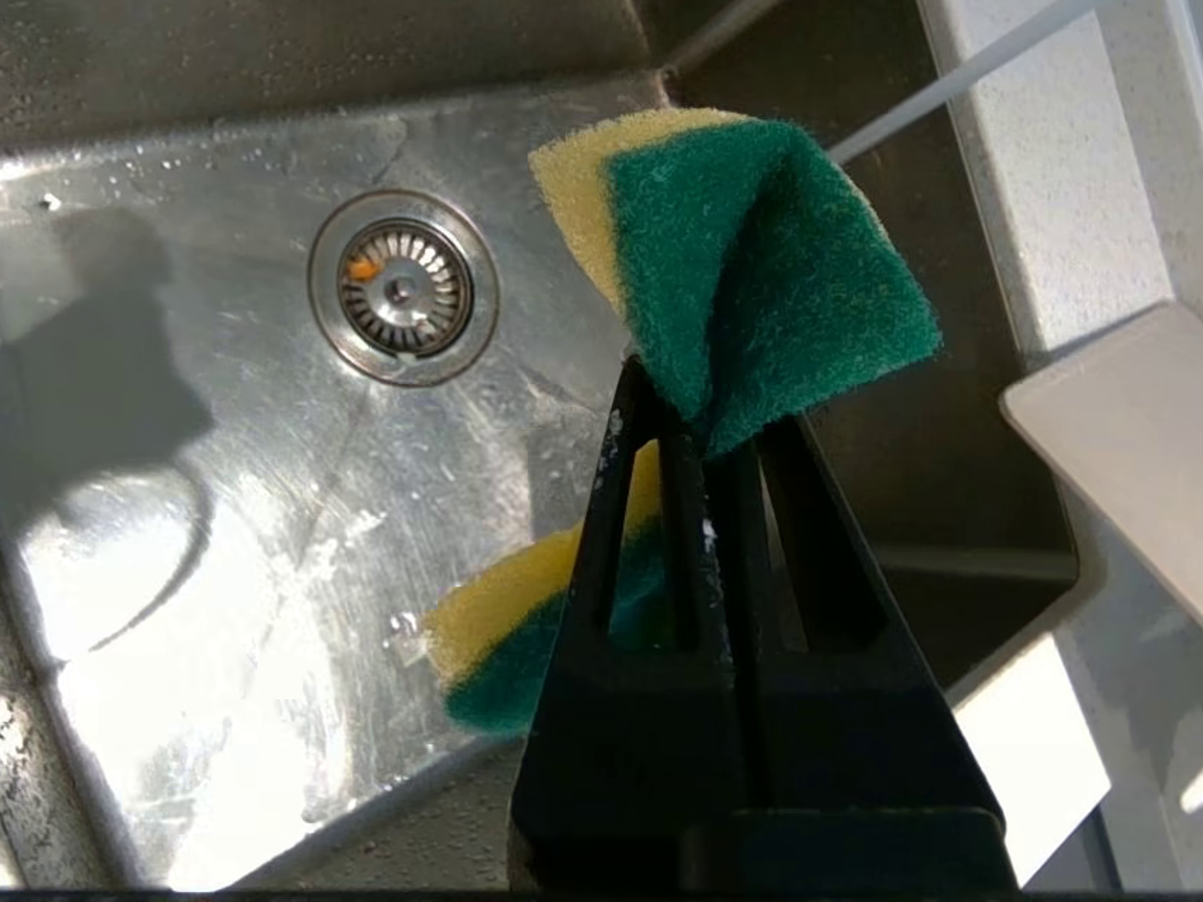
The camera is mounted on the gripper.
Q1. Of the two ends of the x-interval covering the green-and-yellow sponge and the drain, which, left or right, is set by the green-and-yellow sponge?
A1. Right.

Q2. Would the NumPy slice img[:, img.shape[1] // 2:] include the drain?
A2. No.

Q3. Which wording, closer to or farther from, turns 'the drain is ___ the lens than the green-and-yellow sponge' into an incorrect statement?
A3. Closer to.

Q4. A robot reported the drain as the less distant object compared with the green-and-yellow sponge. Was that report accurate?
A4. No.

